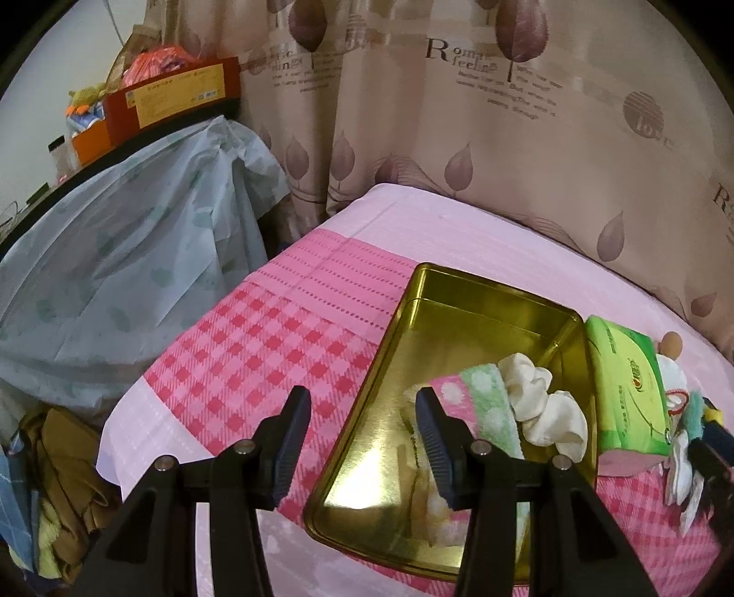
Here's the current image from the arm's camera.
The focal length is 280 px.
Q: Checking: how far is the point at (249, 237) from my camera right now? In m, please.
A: The point at (249, 237) sits about 0.732 meters away.
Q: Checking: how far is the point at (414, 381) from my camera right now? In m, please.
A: The point at (414, 381) sits about 0.223 meters away.
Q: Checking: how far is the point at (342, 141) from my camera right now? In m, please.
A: The point at (342, 141) sits about 0.404 meters away.
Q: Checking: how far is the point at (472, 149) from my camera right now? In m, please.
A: The point at (472, 149) sits about 0.373 meters away.
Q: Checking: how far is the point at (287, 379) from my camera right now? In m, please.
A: The point at (287, 379) sits about 0.224 meters away.
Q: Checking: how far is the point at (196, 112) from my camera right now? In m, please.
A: The point at (196, 112) sits about 0.445 meters away.
